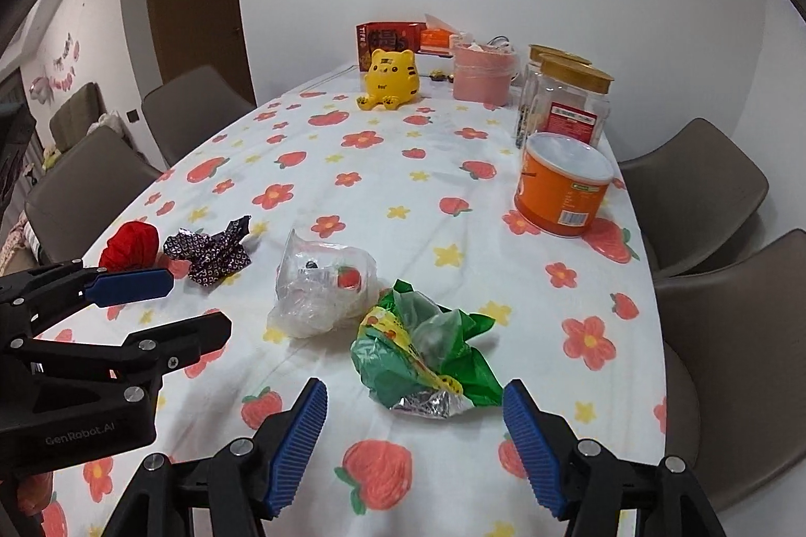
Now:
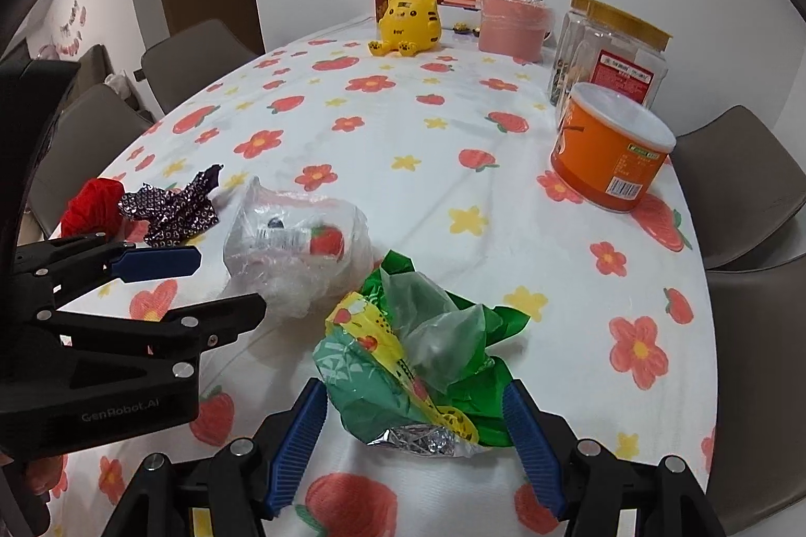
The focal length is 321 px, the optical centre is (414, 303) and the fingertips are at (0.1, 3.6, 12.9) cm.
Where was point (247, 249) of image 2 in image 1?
[290, 281]
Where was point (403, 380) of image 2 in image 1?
[412, 356]
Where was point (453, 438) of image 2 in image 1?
[448, 399]
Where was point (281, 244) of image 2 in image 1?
[316, 279]
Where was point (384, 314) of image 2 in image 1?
[398, 317]
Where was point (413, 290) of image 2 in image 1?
[415, 303]
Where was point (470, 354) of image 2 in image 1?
[453, 341]
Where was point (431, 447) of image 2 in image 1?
[433, 409]
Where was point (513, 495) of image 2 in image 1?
[497, 448]
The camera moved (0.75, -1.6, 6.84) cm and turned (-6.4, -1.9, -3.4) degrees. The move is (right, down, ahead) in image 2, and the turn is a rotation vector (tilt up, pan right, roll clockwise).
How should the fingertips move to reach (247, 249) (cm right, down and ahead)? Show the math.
Match in image 1: (290, 281)
Lens distortion: too large to triangulate
Depth by eye ≈ 13.2 cm
Right of the camera ≈ -7.7 cm
Down from the camera ≈ -2.5 cm
Offset = (right, down, depth) − fingertips = (-7.7, -2.5, 13.2) − (0.1, 3.6, 12.9) = (-7.8, -6.1, 0.3) cm
Is that point where the fingertips would close? no
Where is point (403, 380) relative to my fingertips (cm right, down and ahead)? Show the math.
Match in image 1: (412, 356)
Lens distortion: small
Without the rotation = (412, 356) rotated by (6.4, 1.9, 3.4) degrees = (421, 320)
Disparity in y = 320 − 380 = -60 px
Pixels from centre = 320 − 303 = 17 px
Depth = (focal length × move down − pixels from centre × move ahead) / disparity = (321 × (-1.6) − 17 × 6.84) / (-60) = (-513.6 − 116.28) / (-60) = -629.88 / (-60) = 10.5 cm
Right of the camera = (x − centre x) × depth / focal length = (403 − 414) × 10.5 / 321 = -0.4 cm
Down from the camera = (y − centre y) × depth / focal length = (380 − 303) × 10.5 / 321 = 2.5 cm
Offset = (right, down, depth) − fingertips = (-0.4, 2.5, 10.5) − (0.1, 3.6, 12.9) = (-0.5, -1.1, -2.4) cm
Is that point where the fingertips would close? maybe
